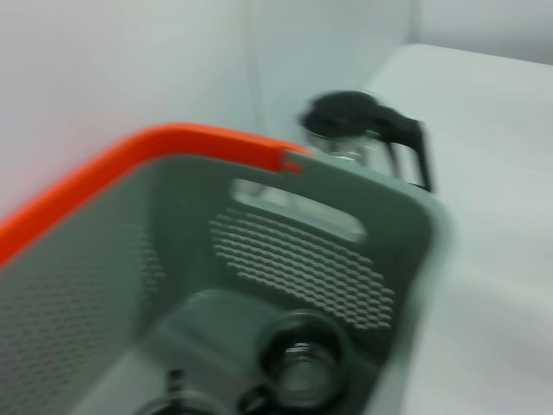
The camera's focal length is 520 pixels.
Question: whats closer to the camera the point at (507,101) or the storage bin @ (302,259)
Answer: The storage bin @ (302,259)

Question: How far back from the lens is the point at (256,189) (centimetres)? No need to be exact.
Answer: 44 centimetres

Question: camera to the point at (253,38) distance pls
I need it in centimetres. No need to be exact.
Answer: 53 centimetres

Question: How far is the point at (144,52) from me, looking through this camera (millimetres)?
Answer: 418 millimetres

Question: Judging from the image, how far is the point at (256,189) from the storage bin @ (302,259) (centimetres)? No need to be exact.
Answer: 7 centimetres

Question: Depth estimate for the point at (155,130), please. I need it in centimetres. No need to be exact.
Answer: 40 centimetres

